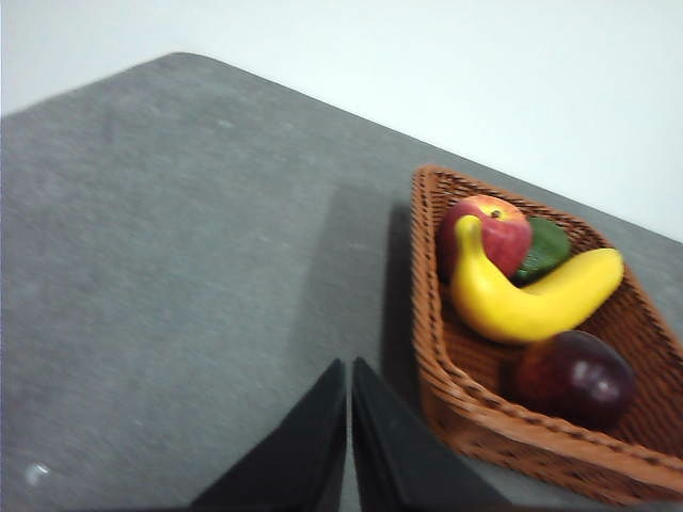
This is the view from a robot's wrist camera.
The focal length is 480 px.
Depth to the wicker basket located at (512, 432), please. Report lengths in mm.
213 millimeters

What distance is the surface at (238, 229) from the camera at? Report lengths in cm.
35.9 centimeters

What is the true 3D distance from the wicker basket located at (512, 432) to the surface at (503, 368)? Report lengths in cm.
11.6 centimeters

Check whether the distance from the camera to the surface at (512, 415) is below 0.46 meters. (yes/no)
yes

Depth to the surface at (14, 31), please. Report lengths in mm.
668 millimeters

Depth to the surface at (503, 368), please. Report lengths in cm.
32.4 centimeters

